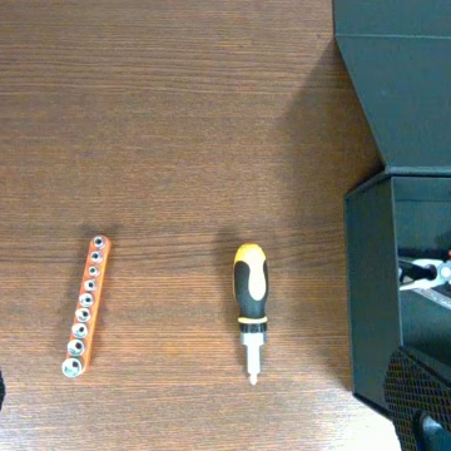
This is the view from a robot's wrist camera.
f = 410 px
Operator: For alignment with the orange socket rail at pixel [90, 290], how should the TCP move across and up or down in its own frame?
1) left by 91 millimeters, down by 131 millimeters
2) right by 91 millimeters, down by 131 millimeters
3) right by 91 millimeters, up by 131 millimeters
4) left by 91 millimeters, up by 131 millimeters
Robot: 1) left by 91 millimeters, down by 131 millimeters
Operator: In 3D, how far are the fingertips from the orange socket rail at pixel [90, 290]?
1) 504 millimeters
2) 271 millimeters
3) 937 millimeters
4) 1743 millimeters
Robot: 2) 271 millimeters
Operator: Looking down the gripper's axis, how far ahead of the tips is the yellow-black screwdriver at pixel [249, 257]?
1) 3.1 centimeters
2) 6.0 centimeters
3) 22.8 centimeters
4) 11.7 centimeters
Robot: 3) 22.8 centimeters
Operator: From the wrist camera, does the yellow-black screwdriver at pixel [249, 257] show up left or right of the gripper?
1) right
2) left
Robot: 1) right
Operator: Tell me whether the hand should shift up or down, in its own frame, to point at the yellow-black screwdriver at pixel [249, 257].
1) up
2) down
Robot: 2) down
